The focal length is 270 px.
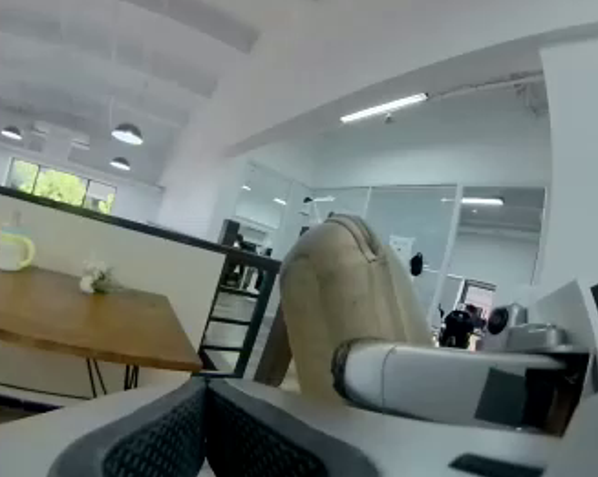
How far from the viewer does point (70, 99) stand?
393.3 centimetres

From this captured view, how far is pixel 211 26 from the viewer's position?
290.0 cm

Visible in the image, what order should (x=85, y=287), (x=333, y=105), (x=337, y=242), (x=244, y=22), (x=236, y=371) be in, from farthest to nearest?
(x=244, y=22) > (x=333, y=105) > (x=236, y=371) > (x=85, y=287) > (x=337, y=242)

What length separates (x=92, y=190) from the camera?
4544mm

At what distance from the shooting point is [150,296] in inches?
39.40

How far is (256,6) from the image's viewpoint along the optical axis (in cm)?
260.4

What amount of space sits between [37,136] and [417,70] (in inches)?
250.45

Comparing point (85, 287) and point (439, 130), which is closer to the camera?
point (85, 287)

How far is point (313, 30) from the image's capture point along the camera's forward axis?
86.11 inches

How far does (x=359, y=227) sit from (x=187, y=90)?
5.055m

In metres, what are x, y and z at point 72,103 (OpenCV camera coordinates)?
(-4.428, -2.930, 4.030)

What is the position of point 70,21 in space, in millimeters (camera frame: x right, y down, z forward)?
(-2832, -3116, 2303)

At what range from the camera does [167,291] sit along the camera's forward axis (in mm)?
1124

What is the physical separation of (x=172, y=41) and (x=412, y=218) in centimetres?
386.7

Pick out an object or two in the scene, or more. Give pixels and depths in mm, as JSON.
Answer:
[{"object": "pouch", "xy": [353, 296], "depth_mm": 125}, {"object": "table", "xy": [24, 296], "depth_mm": 504}]

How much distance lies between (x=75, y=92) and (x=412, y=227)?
20.142 ft

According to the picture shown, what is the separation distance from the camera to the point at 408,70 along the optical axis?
4.601 feet
